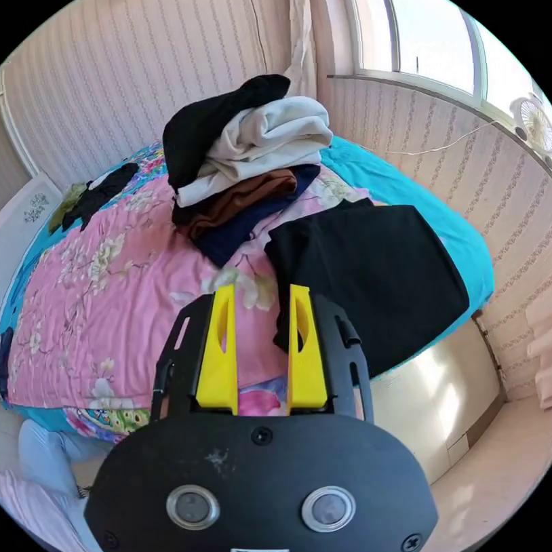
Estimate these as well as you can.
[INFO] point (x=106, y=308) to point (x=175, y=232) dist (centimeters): 26
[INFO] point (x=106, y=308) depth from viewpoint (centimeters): 34
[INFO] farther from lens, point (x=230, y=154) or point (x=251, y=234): point (x=251, y=234)
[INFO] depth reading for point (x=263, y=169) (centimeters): 33
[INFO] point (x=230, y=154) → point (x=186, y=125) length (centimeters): 11
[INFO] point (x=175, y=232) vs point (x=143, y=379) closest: point (x=143, y=379)
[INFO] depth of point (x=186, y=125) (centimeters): 26
